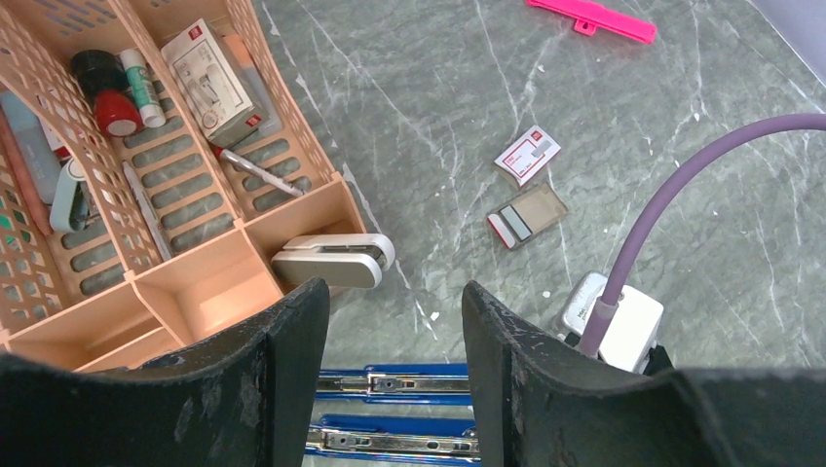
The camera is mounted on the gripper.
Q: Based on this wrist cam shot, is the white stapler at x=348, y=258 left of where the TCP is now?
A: yes
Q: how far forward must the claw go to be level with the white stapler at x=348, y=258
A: 10.6 centimeters
